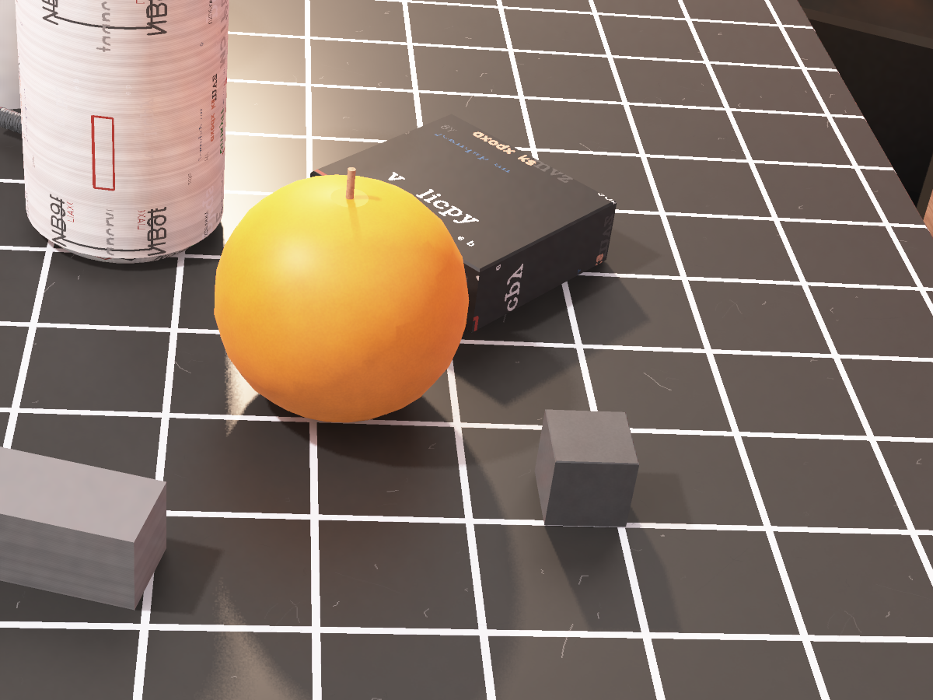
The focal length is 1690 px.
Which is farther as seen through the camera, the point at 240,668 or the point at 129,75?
the point at 129,75

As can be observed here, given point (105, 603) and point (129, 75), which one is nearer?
point (105, 603)

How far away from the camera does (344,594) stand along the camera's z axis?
1.615 ft

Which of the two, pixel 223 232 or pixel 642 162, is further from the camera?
pixel 642 162

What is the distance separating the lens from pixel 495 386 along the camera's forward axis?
0.583 metres

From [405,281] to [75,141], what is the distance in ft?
0.477

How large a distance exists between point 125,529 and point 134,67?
0.177 meters

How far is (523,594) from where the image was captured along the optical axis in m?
0.500

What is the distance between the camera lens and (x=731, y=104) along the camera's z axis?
779 mm

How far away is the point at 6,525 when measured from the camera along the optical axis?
0.469 meters

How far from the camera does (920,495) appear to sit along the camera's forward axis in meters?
0.559

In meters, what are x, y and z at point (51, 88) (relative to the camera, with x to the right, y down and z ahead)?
(-0.142, -0.090, 0.578)

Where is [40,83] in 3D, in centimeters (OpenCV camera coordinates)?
(-14.6, -9.2, 58.0)

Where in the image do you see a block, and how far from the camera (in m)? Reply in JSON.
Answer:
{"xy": [585, 468], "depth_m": 0.514}

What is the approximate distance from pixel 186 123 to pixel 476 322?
12.4cm

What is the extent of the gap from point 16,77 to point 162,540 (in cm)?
27.9

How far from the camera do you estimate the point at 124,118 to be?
57.9cm

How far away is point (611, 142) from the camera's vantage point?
73.6 cm
